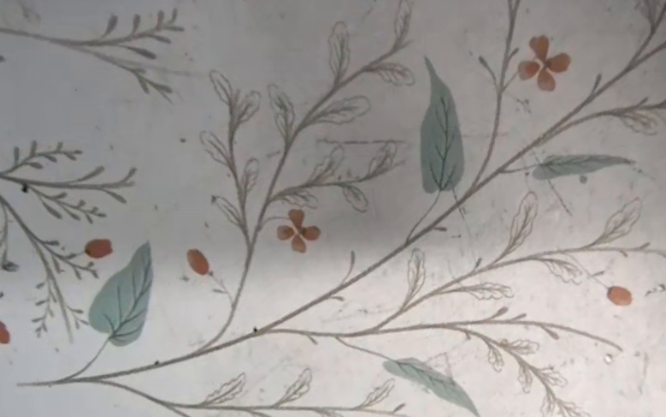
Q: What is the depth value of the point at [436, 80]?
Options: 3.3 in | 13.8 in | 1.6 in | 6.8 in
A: 6.8 in
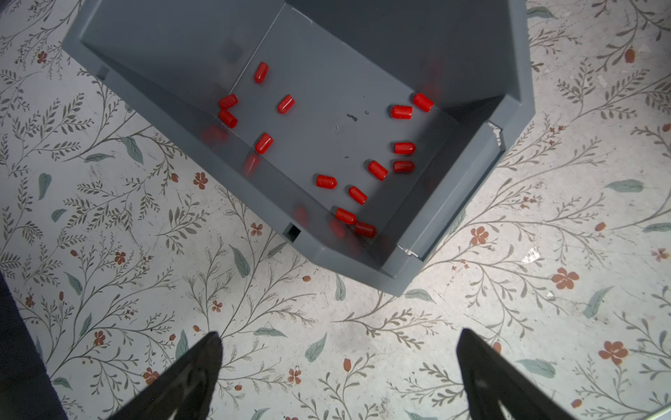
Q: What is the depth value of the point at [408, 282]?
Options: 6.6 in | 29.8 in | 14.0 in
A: 6.6 in
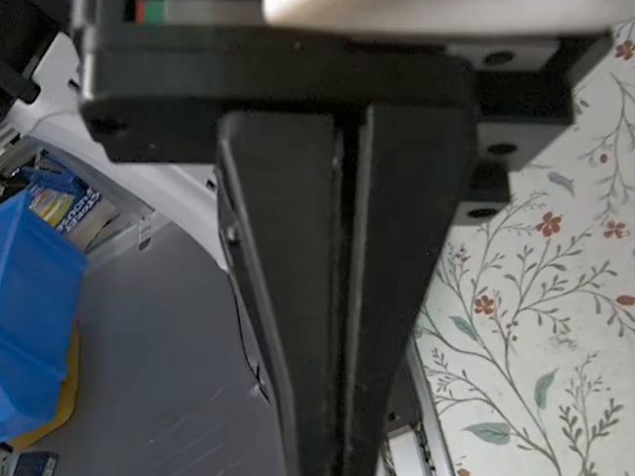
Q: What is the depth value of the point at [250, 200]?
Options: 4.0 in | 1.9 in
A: 4.0 in
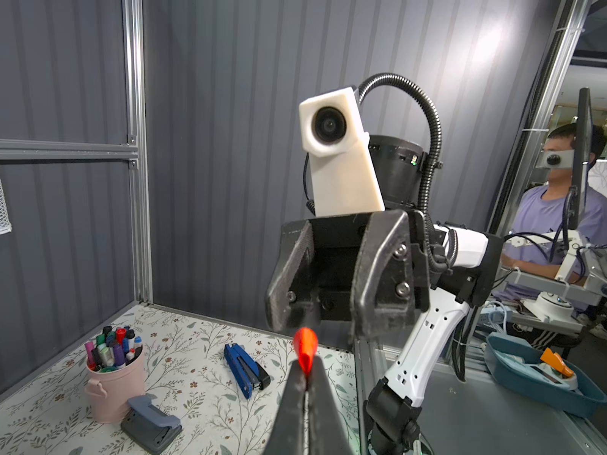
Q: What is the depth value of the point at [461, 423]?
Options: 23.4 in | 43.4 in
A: 23.4 in
